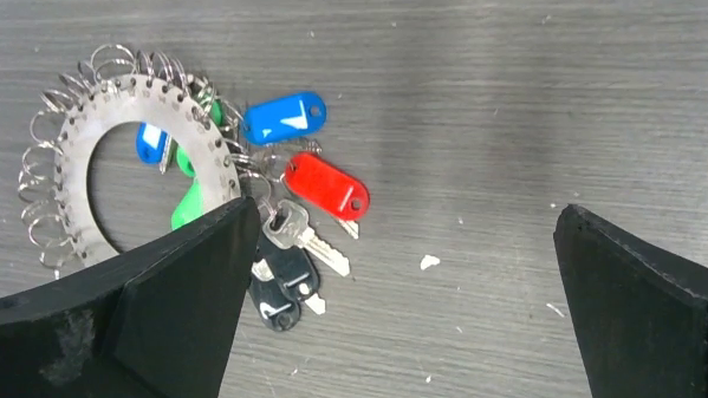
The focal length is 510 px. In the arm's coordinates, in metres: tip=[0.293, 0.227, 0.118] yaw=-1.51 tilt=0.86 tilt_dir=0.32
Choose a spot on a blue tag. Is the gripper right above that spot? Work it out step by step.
Blue tag: pixel (286, 118)
Going straight down, the gripper lands at: (469, 181)
Offset right in the picture ≈ -0.094 m
Offset up in the picture ≈ 0.031 m
Picture right, in the arm's axes = (cos(yaw), sin(yaw)) = (cos(-1.51), sin(-1.51)) = (0.061, -0.998)
Picture up, in the arm's axes = (-sin(yaw), cos(yaw)) = (0.998, 0.061)
Move = offset right · picture right + offset up · picture up = -0.094 · (0.061, -0.998) + 0.031 · (0.998, 0.061) = (0.025, 0.096) m
Target = tip + move = (0.293, 0.227) + (0.025, 0.096) = (0.318, 0.323) m
Distance to move = √(0.025² + 0.096²) = 0.099 m
Lined up (within 0.02 m)? 0.099 ≥ 0.02, so no
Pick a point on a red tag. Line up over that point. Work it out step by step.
Red tag: pixel (318, 182)
Going straight down, the gripper lands at: (469, 181)
Offset right in the picture ≈ -0.077 m
Offset up in the picture ≈ -0.002 m
Picture right, in the arm's axes = (cos(yaw), sin(yaw)) = (cos(-1.51), sin(-1.51)) = (0.061, -0.998)
Picture up, in the arm's axes = (-sin(yaw), cos(yaw)) = (0.998, 0.061)
Move = offset right · picture right + offset up · picture up = -0.077 · (0.061, -0.998) + (-0.002) · (0.998, 0.061) = (-0.007, 0.077) m
Target = tip + move = (0.293, 0.227) + (-0.007, 0.077) = (0.286, 0.304) m
Distance to move = √((-0.007)² + 0.077²) = 0.077 m
Lined up already (within 0.02 m)? 0.077 ≥ 0.02, so no
